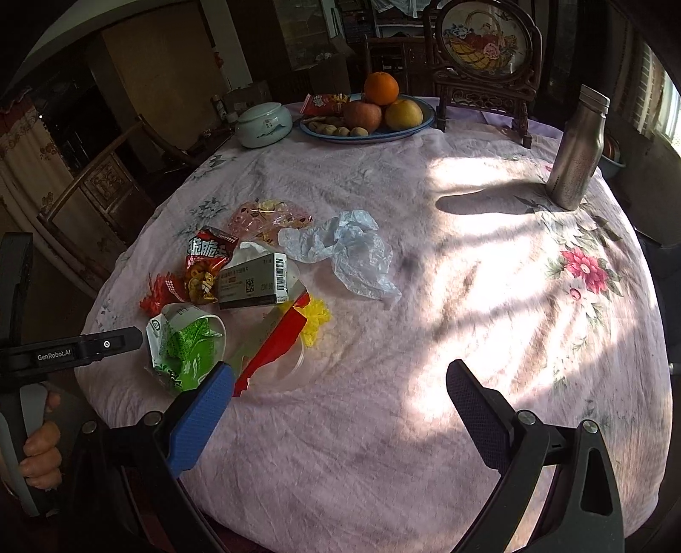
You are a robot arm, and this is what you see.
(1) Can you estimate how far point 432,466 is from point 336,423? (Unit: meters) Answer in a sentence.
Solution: The segment joining point 336,423 and point 432,466 has a length of 0.091 meters.
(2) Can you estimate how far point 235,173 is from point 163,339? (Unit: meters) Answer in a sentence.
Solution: The segment joining point 163,339 and point 235,173 has a length of 0.402 meters.
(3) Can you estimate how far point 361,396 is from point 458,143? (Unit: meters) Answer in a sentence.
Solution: The segment joining point 458,143 and point 361,396 has a length of 0.480 meters.
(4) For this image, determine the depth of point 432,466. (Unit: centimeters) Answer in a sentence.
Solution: Looking through the camera, point 432,466 is about 17.0 centimeters away.
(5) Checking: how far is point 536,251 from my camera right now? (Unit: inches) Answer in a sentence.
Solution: Along the camera's viewing axis, point 536,251 is 10.3 inches out.
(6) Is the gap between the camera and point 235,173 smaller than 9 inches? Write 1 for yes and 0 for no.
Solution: 0
